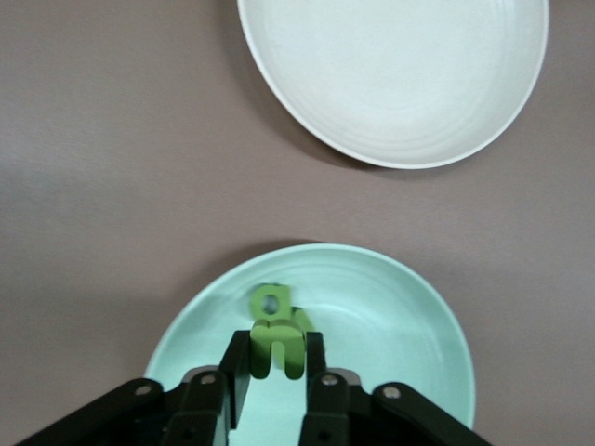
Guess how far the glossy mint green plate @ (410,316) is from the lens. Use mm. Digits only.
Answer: 227
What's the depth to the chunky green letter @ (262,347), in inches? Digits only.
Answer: 5.9
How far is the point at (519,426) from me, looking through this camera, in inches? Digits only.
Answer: 10.3
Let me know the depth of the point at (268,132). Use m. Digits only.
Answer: 0.221
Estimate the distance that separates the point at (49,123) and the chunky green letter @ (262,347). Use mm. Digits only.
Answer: 170
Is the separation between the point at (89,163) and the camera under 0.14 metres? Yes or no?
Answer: No.
